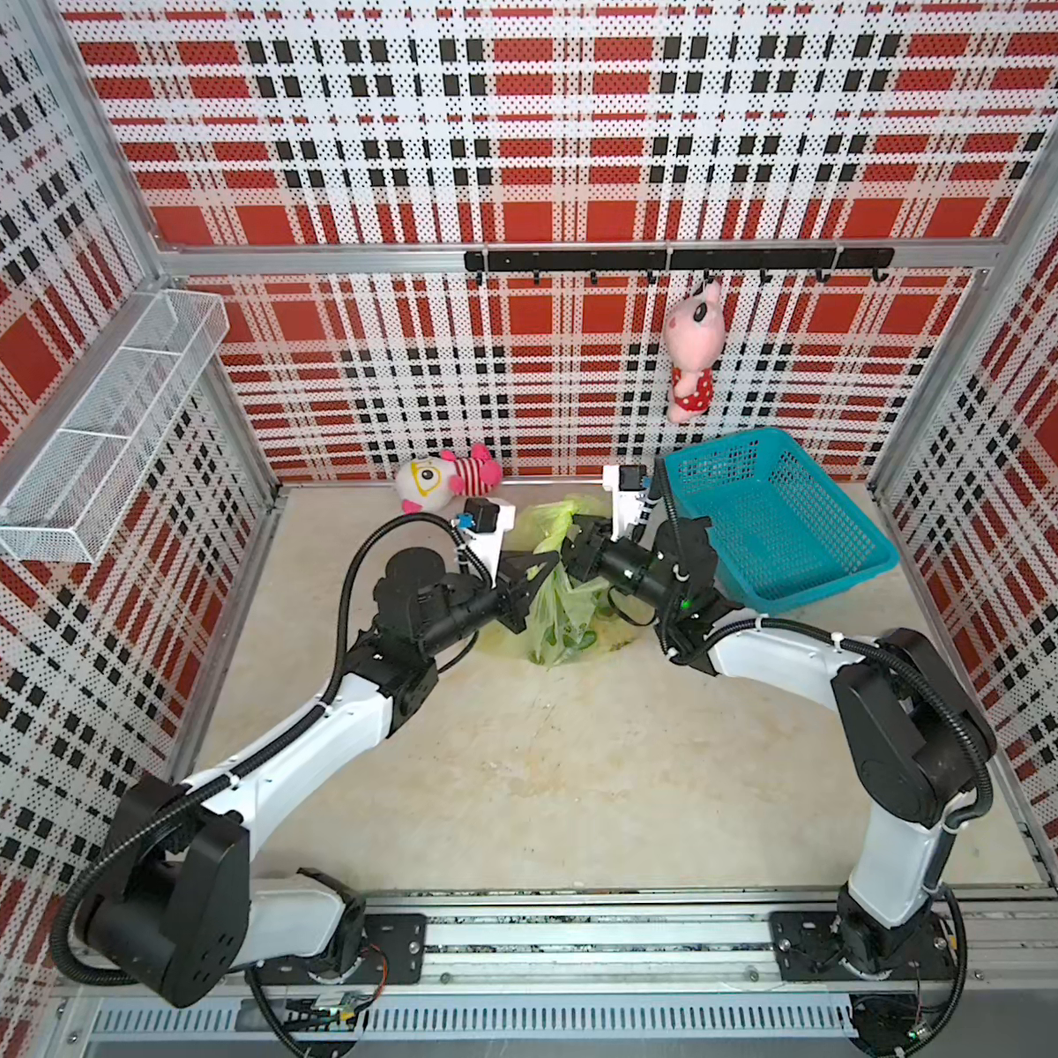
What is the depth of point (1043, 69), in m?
0.764
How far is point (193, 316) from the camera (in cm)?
96.8
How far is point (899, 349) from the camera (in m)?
1.054
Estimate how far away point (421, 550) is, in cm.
63.3
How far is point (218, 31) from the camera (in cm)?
72.9
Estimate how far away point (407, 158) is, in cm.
82.6
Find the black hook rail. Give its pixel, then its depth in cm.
(819, 261), 89.4 cm
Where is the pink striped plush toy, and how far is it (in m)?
(473, 477), 1.166 m
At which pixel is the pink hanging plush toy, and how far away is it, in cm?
(692, 329), 92.1 cm
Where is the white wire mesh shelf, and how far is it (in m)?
(65, 509), 0.695 m
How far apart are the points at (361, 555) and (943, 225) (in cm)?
90.7
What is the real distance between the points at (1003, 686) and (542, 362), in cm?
86.5
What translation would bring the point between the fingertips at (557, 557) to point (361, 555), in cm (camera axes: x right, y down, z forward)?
-21.2, -0.3, -7.0
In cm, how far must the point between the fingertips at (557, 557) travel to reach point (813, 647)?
30.5
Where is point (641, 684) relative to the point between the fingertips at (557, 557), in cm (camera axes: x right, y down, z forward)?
12.9, 19.4, 20.2
